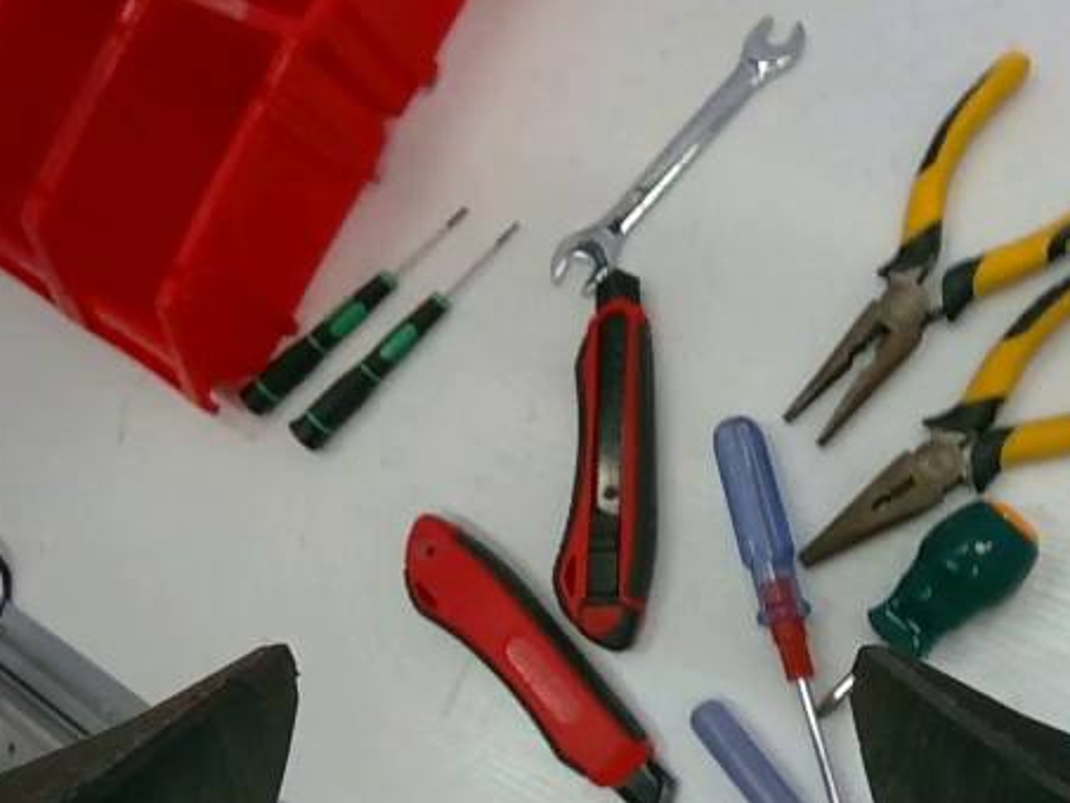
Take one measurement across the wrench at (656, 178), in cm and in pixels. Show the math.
Physical size ≈ 13.8 cm
Endpoints: (581, 262), (796, 23)
Size in the image = √((796 - 581)² + (262 - 23)²) = 321 px
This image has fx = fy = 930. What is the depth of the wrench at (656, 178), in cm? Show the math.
Depth = focal length · physical size / size in the image = 930 · 13.8 / 321 = 40.0 cm
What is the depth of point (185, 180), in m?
0.503
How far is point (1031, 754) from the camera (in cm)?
9.5
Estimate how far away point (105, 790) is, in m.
0.090
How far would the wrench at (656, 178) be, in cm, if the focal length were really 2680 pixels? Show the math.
Depth = focal length · physical size / size in the image = 2680 · 13.8 / 321 = 115.2 cm
